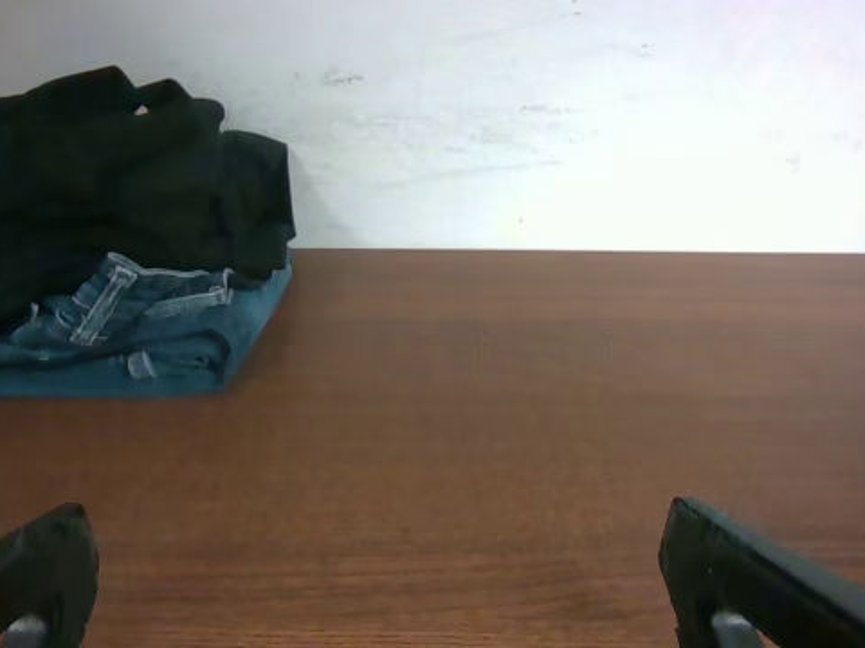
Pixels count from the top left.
Question: gripper has to go right for the cloth located at 44,179? True or false?
Answer: false

Question: Looking at the image, is the wooden side board located at 408,497 situated on the gripper's left or right?
Answer: right

Question: Moving forward 11cm along where it's aimed, does the hand stay short of the wooden side board located at 408,497? True or false?
Answer: true

Question: Find: distance between gripper tips and the garment located at 148,335.
Answer: 34.0cm

Question: After going 72cm forward, am I still short of the cloth located at 44,179? True or false?
Answer: false

